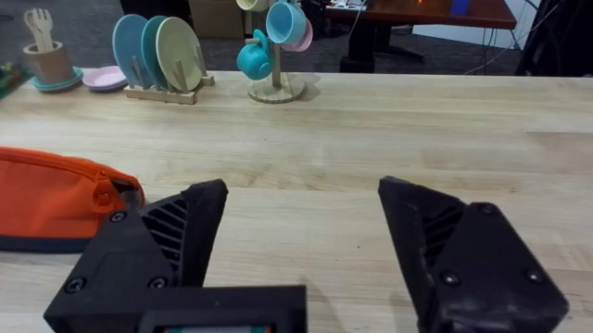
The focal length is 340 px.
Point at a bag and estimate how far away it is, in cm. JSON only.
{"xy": [56, 200], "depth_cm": 30.9}
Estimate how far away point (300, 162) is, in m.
0.440
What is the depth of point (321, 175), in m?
0.421
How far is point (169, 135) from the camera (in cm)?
49.0
